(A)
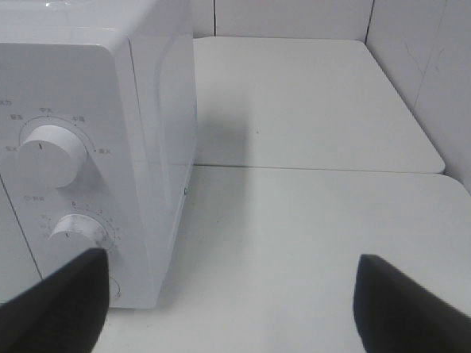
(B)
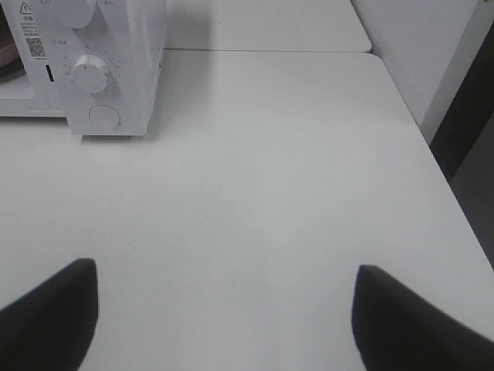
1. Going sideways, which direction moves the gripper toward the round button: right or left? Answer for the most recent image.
left
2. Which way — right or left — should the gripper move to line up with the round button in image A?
left
